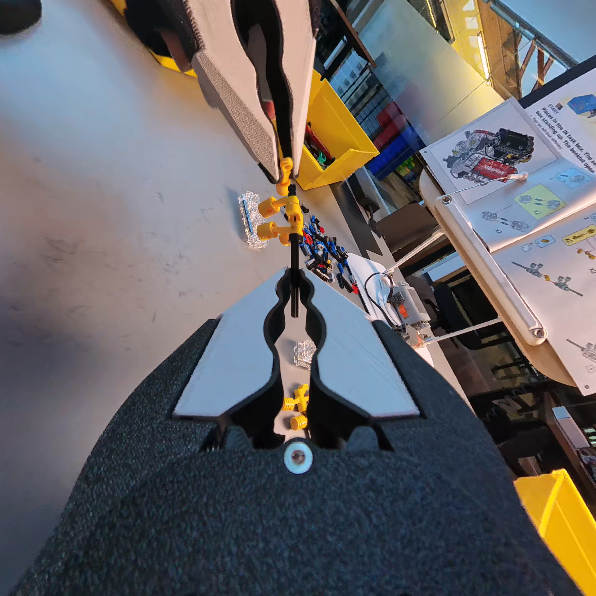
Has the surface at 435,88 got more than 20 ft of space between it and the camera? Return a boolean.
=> False
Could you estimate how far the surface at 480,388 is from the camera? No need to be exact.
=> That's 10 ft.
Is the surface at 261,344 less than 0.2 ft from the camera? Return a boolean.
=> False
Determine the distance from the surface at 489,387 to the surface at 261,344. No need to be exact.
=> About 14 ft, straight-line.
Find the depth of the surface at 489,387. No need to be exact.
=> Maybe 11 ft.
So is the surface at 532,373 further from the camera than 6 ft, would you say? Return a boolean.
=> True
